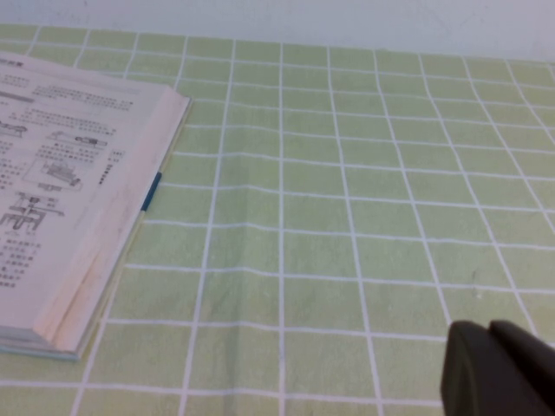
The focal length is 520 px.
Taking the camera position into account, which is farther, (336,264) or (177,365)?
(336,264)

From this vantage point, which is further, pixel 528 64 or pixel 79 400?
pixel 528 64

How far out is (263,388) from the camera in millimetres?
265

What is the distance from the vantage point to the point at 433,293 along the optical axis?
0.323 metres

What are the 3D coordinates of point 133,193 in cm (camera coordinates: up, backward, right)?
(1.7, -36.0, -9.7)

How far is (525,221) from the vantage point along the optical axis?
0.383 metres

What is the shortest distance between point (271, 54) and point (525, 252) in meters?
0.322

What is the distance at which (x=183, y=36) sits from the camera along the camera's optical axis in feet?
1.826

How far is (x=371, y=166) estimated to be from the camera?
417 mm

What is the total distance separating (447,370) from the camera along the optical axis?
11.6 cm

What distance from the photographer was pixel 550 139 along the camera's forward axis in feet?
1.550

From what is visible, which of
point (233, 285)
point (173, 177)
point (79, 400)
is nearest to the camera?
point (79, 400)

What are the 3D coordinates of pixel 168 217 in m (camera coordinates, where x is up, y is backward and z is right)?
(0.001, -0.353, -0.072)

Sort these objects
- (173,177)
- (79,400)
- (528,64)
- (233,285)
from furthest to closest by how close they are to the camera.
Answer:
(528,64) > (173,177) > (233,285) > (79,400)

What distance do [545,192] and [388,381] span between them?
230 mm

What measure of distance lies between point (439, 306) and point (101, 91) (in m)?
0.316

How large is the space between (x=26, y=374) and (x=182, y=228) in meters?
0.127

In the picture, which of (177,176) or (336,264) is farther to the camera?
(177,176)

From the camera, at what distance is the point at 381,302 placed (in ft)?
1.029

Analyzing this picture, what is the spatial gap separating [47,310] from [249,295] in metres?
0.108

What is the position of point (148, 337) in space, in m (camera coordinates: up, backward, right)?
(-0.063, -0.282, -0.068)

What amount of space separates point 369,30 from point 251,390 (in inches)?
17.02

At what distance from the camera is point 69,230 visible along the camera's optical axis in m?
0.320
